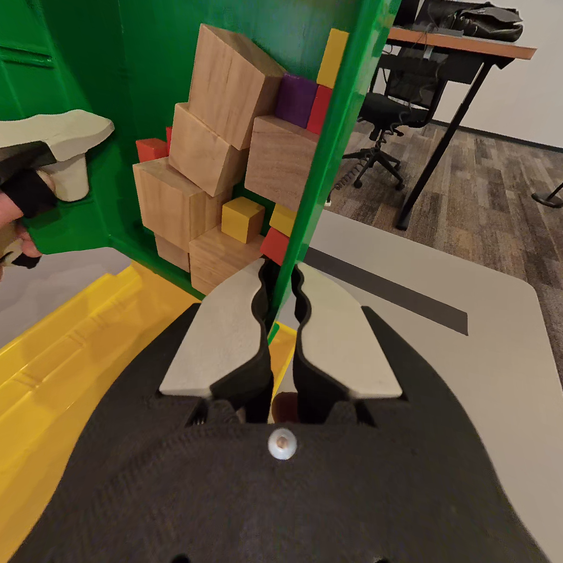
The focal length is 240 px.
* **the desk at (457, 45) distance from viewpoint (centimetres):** 97.1
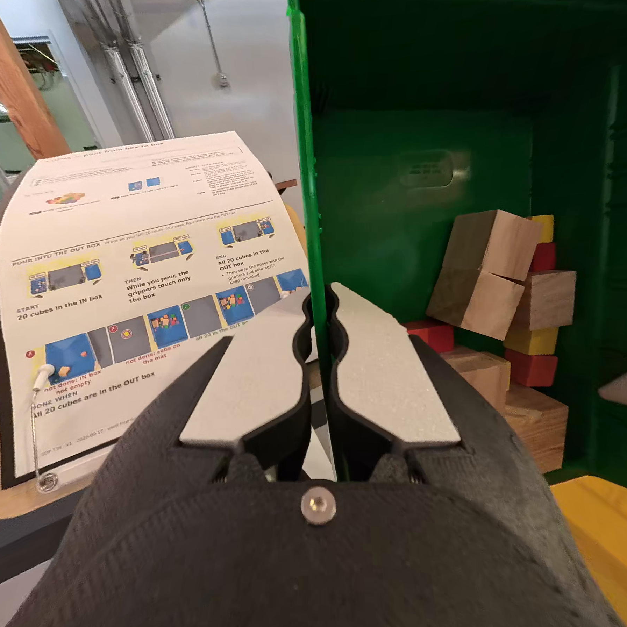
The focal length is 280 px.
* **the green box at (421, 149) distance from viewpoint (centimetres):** 19.8
